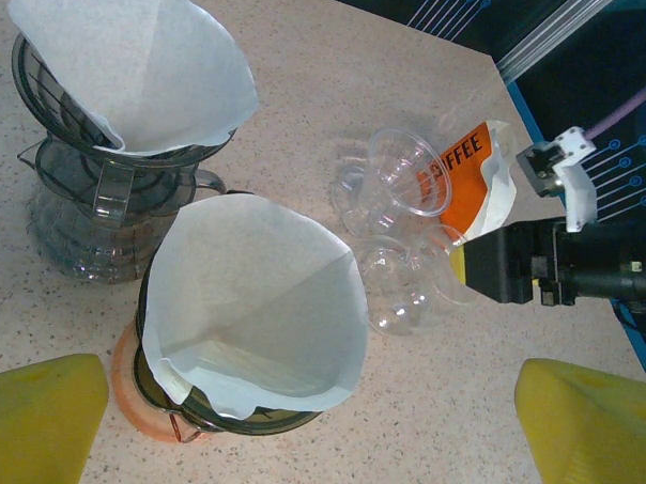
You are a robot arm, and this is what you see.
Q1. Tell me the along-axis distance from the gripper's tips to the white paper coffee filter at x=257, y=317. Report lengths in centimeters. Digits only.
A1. 11.9

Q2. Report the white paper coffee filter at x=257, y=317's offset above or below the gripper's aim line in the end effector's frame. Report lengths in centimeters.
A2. 8.0 down

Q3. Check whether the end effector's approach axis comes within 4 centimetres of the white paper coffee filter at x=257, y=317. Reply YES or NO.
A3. NO

